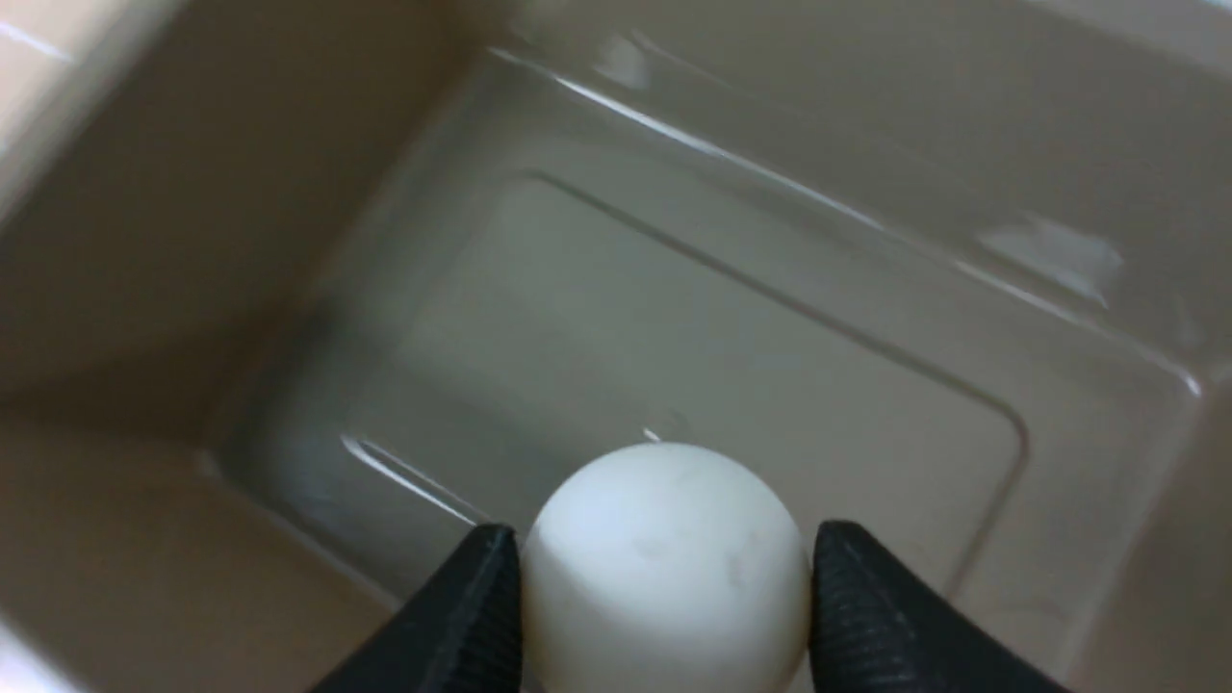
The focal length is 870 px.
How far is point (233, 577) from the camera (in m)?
0.229
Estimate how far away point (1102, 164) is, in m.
0.194
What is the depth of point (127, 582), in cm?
20.5
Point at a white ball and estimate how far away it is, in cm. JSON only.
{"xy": [665, 561], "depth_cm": 10.4}
